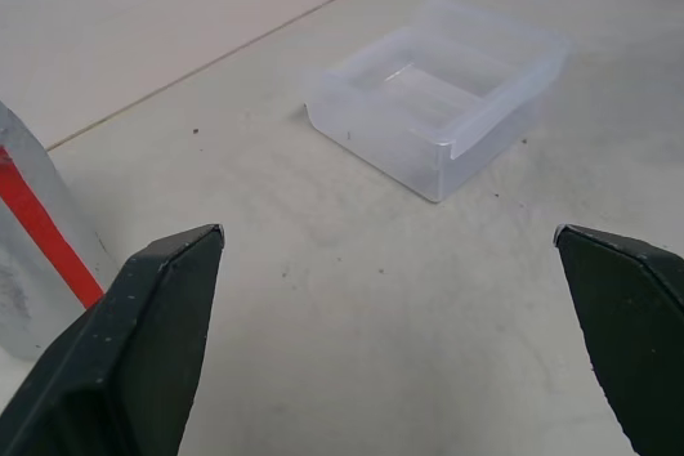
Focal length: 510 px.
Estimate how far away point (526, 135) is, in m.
0.27
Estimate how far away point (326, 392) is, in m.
0.18
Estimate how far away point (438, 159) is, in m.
0.22
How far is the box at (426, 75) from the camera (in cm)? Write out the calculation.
Physical size ~ 10.2 cm
Endpoints: (373, 42), (521, 136)
Size in pixels = sqrt((521 - 373)**2 + (136 - 42)**2) = 175 px
Depth = focal length * physical size / size in pixels = 510 * 10.2 / 175 = 29.7 cm
